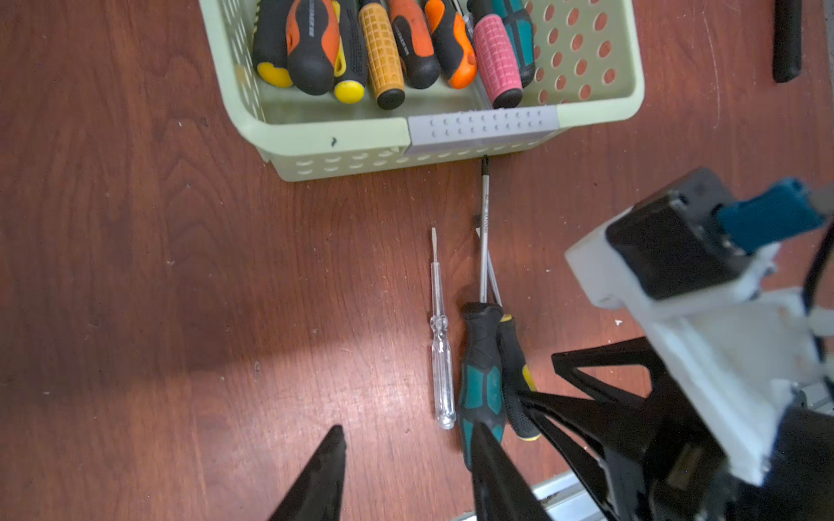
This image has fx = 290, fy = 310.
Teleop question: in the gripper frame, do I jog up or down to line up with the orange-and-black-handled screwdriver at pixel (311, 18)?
Up.
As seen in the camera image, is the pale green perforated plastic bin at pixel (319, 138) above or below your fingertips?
In the camera image, the pale green perforated plastic bin at pixel (319, 138) is above the fingertips.
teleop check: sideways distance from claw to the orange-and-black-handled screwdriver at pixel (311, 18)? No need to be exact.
2 inches left.
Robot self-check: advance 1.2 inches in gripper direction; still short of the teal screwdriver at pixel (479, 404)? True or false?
True.
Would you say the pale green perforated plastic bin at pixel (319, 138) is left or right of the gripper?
Left.
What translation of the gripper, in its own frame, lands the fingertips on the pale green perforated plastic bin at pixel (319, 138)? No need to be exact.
1 inch left, then 3 inches up, then 2 inches forward.
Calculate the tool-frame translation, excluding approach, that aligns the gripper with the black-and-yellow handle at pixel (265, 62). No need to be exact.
3 inches left, then 4 inches up.
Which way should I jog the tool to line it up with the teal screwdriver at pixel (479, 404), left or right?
Right.
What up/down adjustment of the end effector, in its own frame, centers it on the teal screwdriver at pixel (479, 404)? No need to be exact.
In the tool frame, the vertical correction needed to align with the teal screwdriver at pixel (479, 404) is 3 inches down.
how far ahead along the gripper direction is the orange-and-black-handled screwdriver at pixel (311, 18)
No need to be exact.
Approximately 5 inches.
